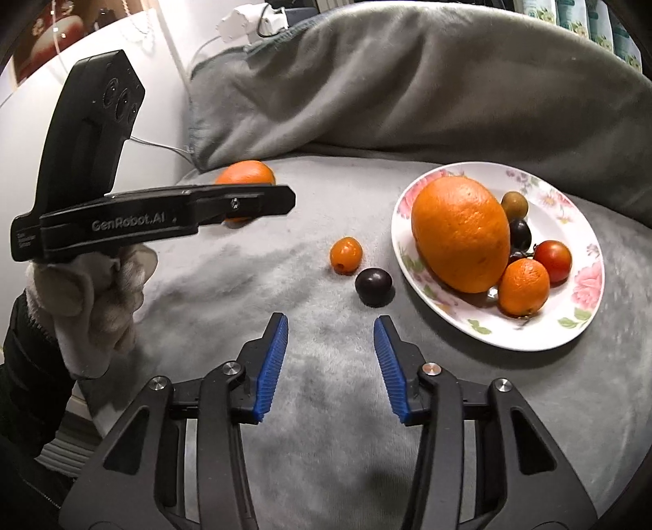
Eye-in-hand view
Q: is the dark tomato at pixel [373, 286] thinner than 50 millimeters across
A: Yes
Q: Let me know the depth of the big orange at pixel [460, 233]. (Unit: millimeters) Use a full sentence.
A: The distance between the lens and the big orange at pixel [460, 233] is 114 millimeters.
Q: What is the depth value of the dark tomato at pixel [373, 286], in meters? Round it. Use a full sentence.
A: Looking through the camera, the dark tomato at pixel [373, 286] is about 0.16 meters away.
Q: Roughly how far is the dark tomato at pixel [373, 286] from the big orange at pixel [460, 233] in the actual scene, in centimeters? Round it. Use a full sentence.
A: The Euclidean distance from the dark tomato at pixel [373, 286] to the big orange at pixel [460, 233] measures 7 centimeters.
